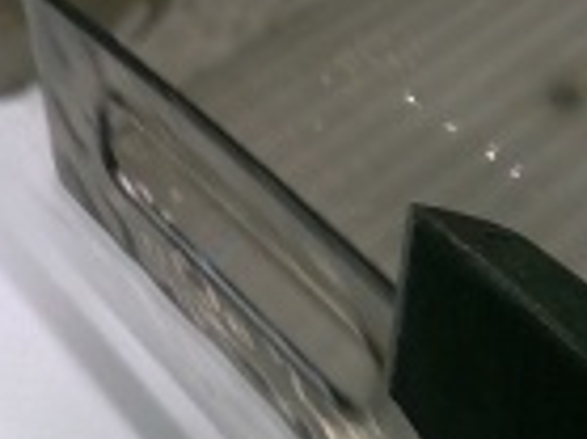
Question: Depth of the spot at pixel (513, 158) from the viewer? (Unit: mm)
Answer: Around 271mm.

Question: What's the depth to the spot at pixel (192, 40)? (Unit: mm)
Answer: Looks like 267mm.

Question: How much further away from here is the spot at pixel (496, 154) than the spot at pixel (306, 420)? (Unit: mm)
Answer: Estimated 66mm.

Question: Compute the depth of the spot at pixel (352, 360) in camera coordinates. (Unit: mm)
Answer: Maybe 175mm.

Question: Estimate the distance from the camera to the spot at pixel (344, 259). (Unit: mm)
Answer: The depth is 156mm.

Question: What's the 3D distance the spot at pixel (496, 154) to the spot at pixel (344, 259)? (Unit: mm)
Answer: Looks like 127mm.

Question: Estimate the camera's range to the spot at pixel (306, 27). (Unit: mm)
Answer: Close to 297mm.

